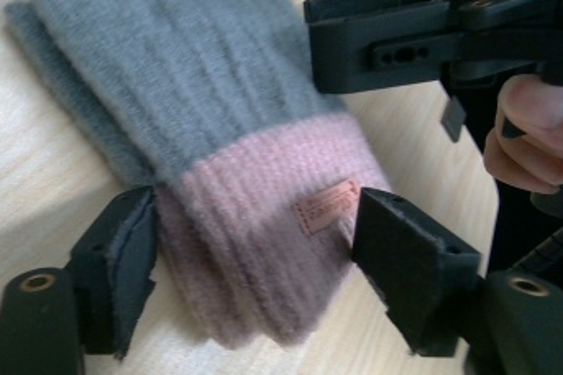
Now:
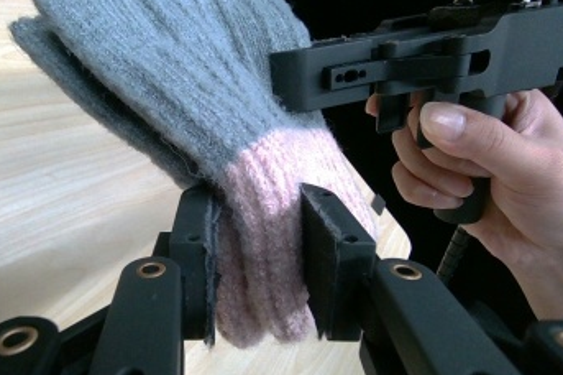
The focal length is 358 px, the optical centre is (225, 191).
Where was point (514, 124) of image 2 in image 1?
out of view
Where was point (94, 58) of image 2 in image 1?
moved
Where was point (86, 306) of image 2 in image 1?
out of view
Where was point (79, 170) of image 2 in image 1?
out of view
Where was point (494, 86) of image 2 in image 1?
out of view
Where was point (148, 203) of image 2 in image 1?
out of view
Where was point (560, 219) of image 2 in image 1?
out of view
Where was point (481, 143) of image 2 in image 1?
out of view
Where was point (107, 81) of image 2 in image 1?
moved
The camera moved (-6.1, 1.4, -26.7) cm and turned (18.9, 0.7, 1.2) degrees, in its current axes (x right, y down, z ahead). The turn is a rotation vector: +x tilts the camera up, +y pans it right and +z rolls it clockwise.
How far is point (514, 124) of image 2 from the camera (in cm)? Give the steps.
In image 1: out of view, so can't triangulate
Depth by eye ≈ 17.8 cm
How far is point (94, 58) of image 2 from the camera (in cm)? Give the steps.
In image 1: it moved, so can't triangulate
Depth by eye ≈ 7.9 cm
